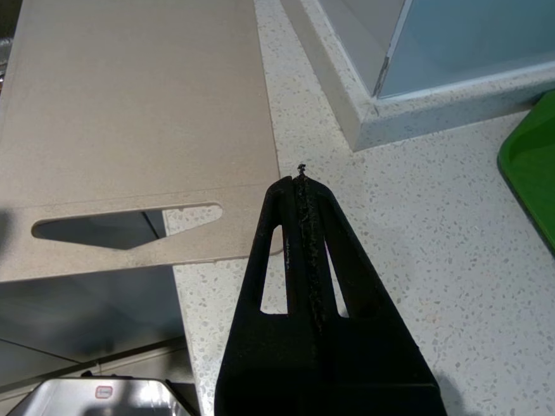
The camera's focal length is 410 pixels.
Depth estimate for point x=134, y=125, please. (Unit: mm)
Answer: 325 mm
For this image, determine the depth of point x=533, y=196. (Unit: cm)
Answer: 33.4 cm
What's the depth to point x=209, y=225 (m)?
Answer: 0.301 m
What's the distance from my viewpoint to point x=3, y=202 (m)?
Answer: 0.297 m
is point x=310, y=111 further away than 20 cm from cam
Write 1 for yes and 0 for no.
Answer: 1
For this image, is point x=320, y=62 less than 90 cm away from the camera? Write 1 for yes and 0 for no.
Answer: 1
